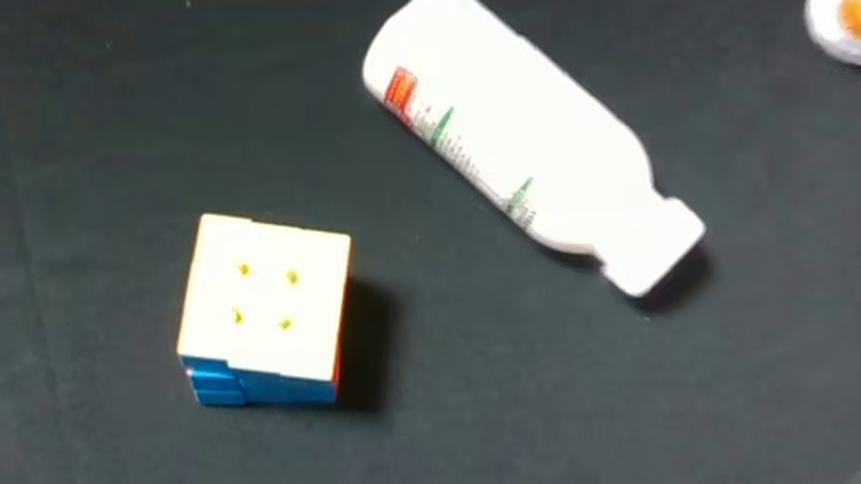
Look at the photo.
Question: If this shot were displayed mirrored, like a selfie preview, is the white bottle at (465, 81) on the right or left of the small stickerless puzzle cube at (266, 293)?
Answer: Left

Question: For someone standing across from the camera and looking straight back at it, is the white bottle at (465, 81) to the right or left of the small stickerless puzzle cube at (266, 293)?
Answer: Left

